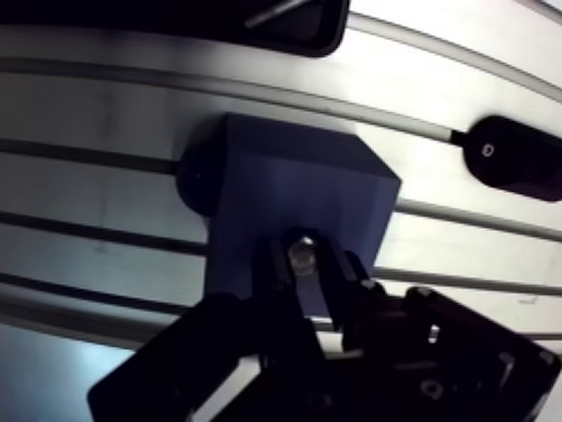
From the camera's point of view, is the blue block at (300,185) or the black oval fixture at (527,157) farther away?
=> The black oval fixture.
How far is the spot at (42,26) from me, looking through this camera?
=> ~19.2 centimetres.
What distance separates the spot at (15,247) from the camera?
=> ~24.7 centimetres.
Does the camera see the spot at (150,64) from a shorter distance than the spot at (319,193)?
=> No.
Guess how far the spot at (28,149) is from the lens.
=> ~22.5 centimetres.
